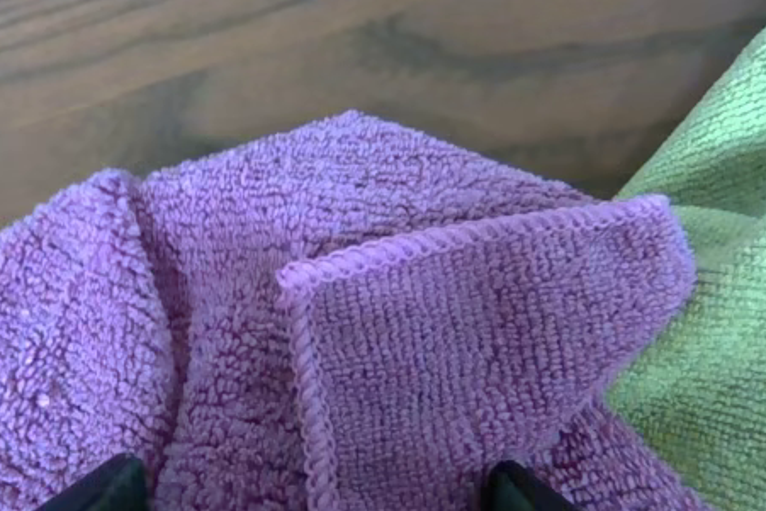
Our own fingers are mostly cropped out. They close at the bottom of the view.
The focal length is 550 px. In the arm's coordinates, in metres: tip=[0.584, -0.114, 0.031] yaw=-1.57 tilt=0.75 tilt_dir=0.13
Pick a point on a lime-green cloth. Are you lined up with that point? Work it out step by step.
Lime-green cloth: pixel (737, 396)
Spot straight below the gripper: (311, 503)
Gap right in the picture ≈ 0.073 m
Gap up in the picture ≈ 0.017 m
Picture right, in the arm's axes = (cos(yaw), sin(yaw)) = (cos(-1.57), sin(-1.57)) = (0.001, -1.000)
Picture up, in the arm's axes = (-sin(yaw), cos(yaw)) = (1.000, 0.001)
Move = gap right * picture right + gap up * picture up = 0.073 * (0.001, -1.000) + 0.017 * (1.000, 0.001) = (0.017, -0.073) m
New position = tip + move = (0.584, -0.114) + (0.017, -0.073) = (0.601, -0.187) m
Length of the move = sqrt(0.017^2 + (-0.073)^2) = 0.075 m
Lined up (within 0.02 m)? 0.075 >= 0.02, so no
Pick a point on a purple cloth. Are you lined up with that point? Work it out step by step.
Purple cloth: pixel (474, 289)
Spot straight below the gripper: (311, 503)
Gap right in the picture ≈ 0.028 m
Gap up in the picture ≈ 0.033 m
Picture right, in the arm's axes = (cos(yaw), sin(yaw)) = (cos(-1.57), sin(-1.57)) = (0.001, -1.000)
Picture up, in the arm's axes = (-sin(yaw), cos(yaw)) = (1.000, 0.001)
Move = gap right * picture right + gap up * picture up = 0.028 * (0.001, -1.000) + 0.033 * (1.000, 0.001) = (0.033, -0.028) m
New position = tip + move = (0.584, -0.114) + (0.033, -0.028) = (0.617, -0.142) m
Length of the move = sqrt(0.033^2 + (-0.028)^2) = 0.043 m
Lined up (within 0.02 m)? 0.043 >= 0.02, so no
